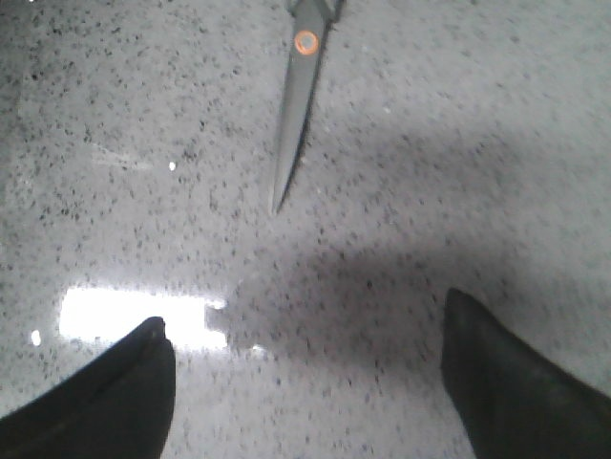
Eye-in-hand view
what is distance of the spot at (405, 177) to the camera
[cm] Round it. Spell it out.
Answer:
Twenty-three centimetres
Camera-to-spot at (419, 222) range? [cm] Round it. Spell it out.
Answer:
Twenty-two centimetres
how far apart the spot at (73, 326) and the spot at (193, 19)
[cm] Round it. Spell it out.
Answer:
Sixteen centimetres
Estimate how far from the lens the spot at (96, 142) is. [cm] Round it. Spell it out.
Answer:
Twenty-two centimetres
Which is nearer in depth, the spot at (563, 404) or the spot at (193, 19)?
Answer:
The spot at (563, 404)
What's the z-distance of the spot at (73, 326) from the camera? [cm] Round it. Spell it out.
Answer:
Twenty-two centimetres
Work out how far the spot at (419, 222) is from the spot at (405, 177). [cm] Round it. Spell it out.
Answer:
Two centimetres
